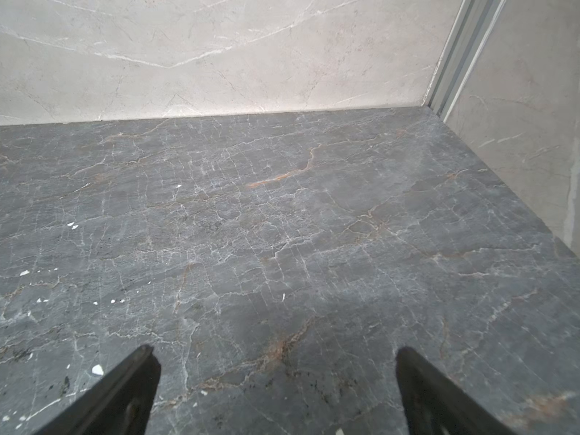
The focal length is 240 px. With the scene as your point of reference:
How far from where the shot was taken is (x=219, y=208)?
0.255 meters

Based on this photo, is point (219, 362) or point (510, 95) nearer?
point (219, 362)

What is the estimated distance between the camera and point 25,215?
0.243 meters

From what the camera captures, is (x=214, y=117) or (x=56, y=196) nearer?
(x=56, y=196)

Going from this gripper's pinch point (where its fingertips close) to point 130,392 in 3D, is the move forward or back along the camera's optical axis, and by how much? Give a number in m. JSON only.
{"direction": "back", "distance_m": 0.024}

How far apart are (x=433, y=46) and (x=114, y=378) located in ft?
1.676

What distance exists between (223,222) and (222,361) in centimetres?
12.0

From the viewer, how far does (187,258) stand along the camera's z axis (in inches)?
8.46

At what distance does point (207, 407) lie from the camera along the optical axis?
0.148m

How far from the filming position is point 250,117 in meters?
0.379

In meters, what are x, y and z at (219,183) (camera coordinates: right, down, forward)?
(-0.084, -0.038, 0.281)

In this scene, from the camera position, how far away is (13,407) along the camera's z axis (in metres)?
0.142

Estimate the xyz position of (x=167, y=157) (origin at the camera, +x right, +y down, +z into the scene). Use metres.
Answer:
(-0.163, -0.074, 0.311)

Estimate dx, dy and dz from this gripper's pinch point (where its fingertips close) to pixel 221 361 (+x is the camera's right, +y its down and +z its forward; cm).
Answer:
(-4.1, 4.2, 7.0)

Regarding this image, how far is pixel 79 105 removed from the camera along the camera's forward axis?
38.6cm

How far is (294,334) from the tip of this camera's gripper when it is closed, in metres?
0.089

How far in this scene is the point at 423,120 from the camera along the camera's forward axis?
38.0 cm

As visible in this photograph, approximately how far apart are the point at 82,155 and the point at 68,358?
0.851 feet

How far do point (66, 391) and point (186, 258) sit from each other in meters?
0.110

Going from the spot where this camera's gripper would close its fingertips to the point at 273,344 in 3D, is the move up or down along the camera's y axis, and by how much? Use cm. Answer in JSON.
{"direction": "down", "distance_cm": 3.4}

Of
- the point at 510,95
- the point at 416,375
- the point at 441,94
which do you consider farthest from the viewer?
the point at 441,94

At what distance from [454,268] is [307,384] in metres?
0.155

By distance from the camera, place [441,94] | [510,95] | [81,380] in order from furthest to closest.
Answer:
[441,94]
[510,95]
[81,380]

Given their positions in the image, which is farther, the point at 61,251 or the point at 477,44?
the point at 477,44

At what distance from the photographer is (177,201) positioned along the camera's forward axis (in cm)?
26.1

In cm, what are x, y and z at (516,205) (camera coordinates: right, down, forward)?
(23.5, -1.2, 26.8)

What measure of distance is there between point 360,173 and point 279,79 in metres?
0.214
